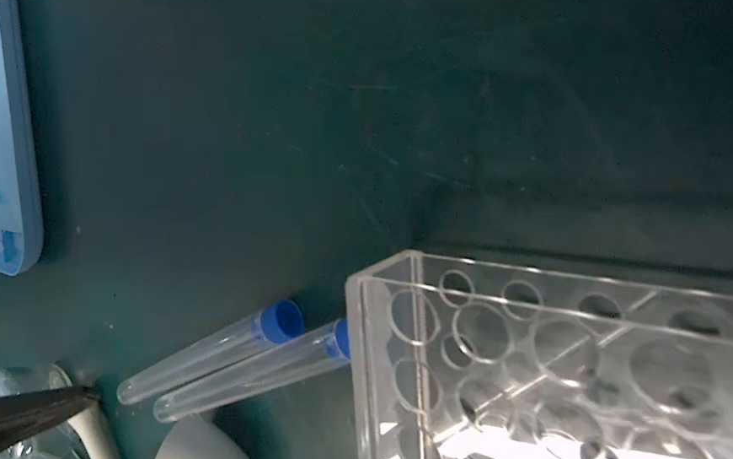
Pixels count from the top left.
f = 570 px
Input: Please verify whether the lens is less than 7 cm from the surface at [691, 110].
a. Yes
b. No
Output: b
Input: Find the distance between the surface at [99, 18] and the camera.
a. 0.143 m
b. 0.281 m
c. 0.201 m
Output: b
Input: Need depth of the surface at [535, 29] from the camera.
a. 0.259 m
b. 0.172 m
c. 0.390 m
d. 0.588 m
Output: b
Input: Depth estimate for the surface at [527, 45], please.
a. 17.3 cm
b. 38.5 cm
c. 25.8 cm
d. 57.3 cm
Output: a
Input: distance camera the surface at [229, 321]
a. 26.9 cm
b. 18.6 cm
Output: a
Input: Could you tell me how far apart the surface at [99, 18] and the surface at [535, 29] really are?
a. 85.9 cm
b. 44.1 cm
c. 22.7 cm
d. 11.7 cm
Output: c
